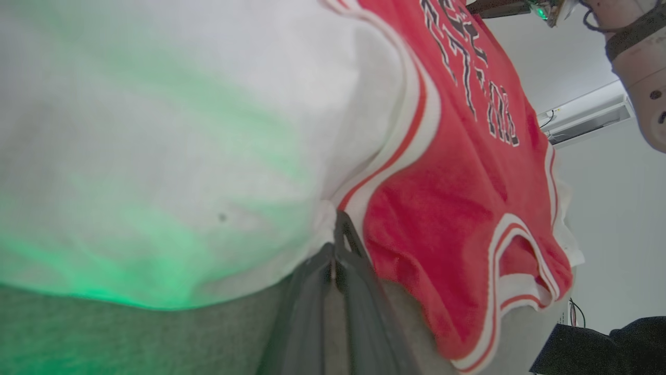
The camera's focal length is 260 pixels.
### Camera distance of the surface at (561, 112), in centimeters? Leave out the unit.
120.6

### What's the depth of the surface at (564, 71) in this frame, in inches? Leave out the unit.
37.2

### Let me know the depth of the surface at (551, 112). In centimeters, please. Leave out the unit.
121.1

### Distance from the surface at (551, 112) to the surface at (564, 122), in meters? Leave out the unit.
0.145

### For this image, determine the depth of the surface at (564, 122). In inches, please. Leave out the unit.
50.1

